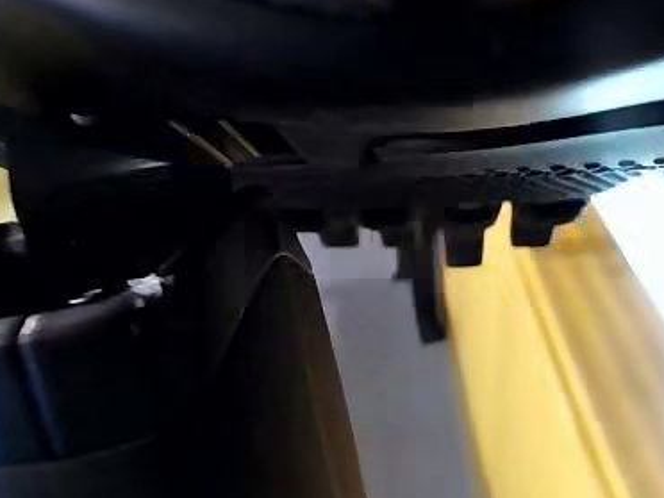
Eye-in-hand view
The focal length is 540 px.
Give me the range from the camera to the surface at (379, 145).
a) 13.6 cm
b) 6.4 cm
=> b
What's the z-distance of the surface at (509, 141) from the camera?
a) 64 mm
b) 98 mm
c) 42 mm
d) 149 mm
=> a
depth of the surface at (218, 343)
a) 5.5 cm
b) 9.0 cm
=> a
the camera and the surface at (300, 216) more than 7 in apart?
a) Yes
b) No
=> b
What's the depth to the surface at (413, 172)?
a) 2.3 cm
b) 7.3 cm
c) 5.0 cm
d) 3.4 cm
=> b
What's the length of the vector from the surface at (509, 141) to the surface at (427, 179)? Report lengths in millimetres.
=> 14 mm
